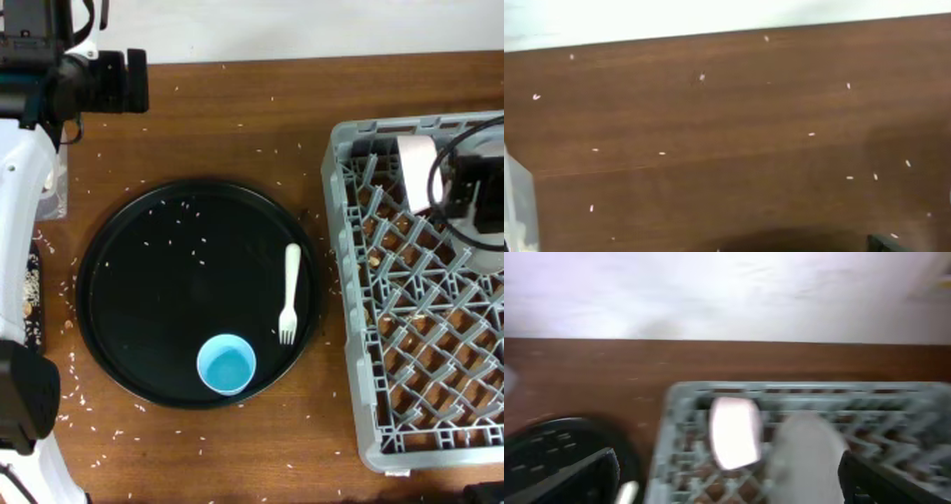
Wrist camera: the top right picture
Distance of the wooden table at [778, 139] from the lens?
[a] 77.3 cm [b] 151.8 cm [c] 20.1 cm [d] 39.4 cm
[d] 39.4 cm
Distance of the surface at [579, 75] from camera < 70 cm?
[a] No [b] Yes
[b] Yes
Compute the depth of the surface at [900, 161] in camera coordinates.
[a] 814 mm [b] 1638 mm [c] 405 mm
[c] 405 mm
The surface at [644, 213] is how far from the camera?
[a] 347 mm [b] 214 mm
[a] 347 mm
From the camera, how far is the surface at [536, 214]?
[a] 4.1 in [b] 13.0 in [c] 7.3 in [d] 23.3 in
[b] 13.0 in
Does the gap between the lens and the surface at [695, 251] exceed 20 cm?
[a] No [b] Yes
[b] Yes
